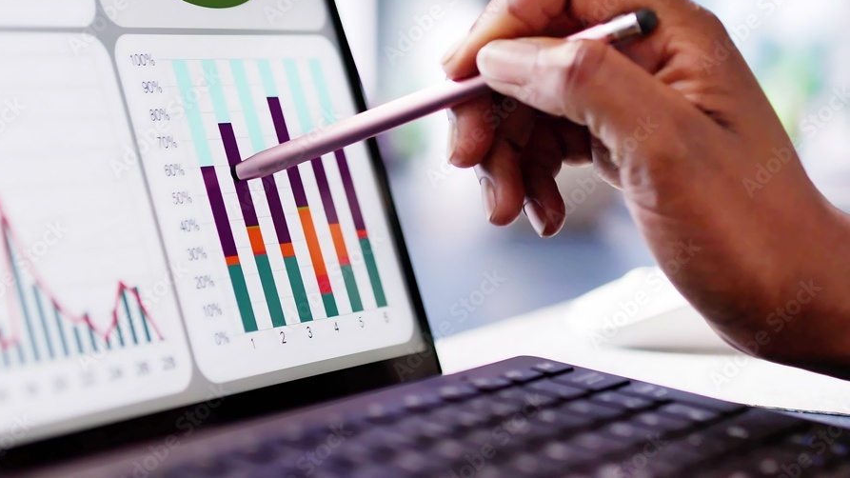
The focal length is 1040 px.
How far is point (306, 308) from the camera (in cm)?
32.7
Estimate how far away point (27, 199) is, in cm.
28.7
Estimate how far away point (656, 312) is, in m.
0.45
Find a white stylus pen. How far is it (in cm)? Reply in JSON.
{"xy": [409, 107], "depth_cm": 32.4}
